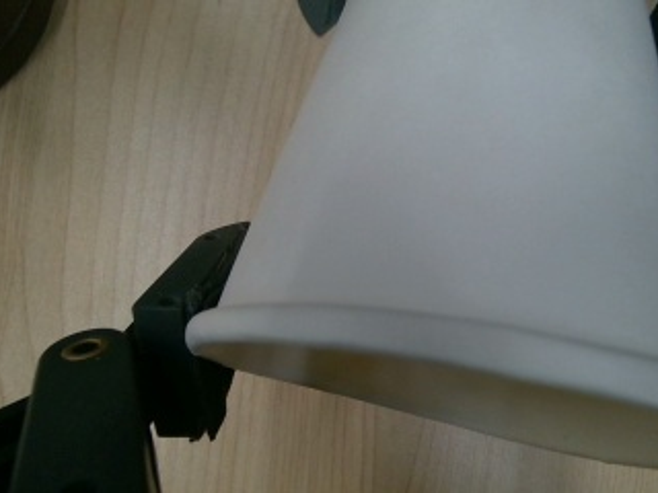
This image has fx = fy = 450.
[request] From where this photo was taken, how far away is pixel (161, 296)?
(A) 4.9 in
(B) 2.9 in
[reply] B
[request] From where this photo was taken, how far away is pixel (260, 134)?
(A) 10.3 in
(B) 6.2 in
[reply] B
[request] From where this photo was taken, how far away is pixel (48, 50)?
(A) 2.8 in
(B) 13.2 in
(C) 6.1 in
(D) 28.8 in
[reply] C
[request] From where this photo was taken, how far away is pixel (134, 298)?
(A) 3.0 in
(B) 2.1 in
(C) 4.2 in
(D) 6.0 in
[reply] D
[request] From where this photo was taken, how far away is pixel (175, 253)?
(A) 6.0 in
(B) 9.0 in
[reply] A
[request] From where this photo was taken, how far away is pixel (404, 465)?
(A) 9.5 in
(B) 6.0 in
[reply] B
